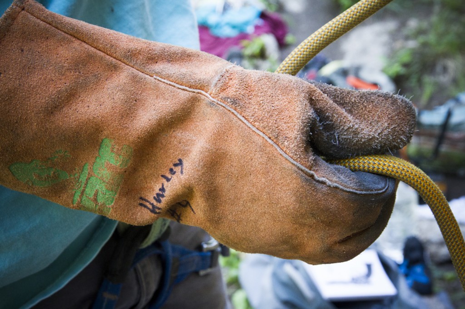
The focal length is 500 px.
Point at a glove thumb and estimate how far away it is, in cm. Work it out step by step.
Position in the image: (360, 122)
Endpoints: (313, 122), (414, 123)
Size in pixels = sqrt((414 - 313)^2 + (123 - 122)^2) = 101 px
Physical size ≈ 8.2 cm
Depth = focal length * physical size / size in pixels = 500 * 8.2 / 101 = 40.6 cm
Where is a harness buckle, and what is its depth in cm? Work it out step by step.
Position in the image: (214, 254)
Endpoints: (207, 273), (213, 238)
Size in pixels = sqrt((213 - 207)^2 + (273 - 238)^2) = 36 px
Physical size ≈ 4.3 cm
Depth = focal length * physical size / size in pixels = 500 * 4.3 / 36 = 59.7 cm
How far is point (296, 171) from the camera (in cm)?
37.2
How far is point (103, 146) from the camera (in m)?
0.385
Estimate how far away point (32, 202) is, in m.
0.420
